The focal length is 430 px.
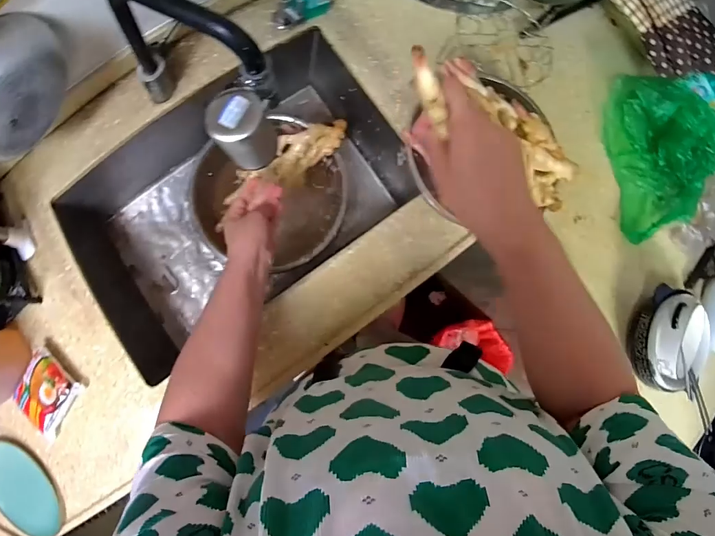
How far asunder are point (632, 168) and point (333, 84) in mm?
644

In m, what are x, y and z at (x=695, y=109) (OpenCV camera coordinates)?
(0.643, -0.293, 0.580)

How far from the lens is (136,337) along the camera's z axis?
1317 mm

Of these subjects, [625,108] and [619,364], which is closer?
[619,364]

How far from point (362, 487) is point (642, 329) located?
63.1 centimetres

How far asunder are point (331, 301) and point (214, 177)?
0.34 metres

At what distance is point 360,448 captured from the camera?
274 millimetres

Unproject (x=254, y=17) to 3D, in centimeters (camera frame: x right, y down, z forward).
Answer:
(-19.2, -43.2, 63.8)

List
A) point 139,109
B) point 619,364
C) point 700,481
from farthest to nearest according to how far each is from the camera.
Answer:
point 139,109 → point 619,364 → point 700,481

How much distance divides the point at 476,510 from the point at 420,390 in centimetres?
15.8

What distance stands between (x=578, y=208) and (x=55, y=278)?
0.91m

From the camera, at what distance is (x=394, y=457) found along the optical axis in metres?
0.26

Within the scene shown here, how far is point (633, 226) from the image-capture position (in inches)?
28.49

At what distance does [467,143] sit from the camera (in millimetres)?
302

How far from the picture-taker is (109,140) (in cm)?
59.3

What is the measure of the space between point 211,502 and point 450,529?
167mm

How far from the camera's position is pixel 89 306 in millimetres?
564

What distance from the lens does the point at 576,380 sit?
34.2 cm

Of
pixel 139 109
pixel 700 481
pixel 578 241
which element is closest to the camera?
pixel 700 481

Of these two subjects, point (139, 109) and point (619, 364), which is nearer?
point (619, 364)

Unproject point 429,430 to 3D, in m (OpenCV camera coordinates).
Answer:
(0.049, 0.118, 0.289)

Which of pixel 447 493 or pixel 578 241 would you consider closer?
pixel 447 493

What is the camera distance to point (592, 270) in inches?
27.41
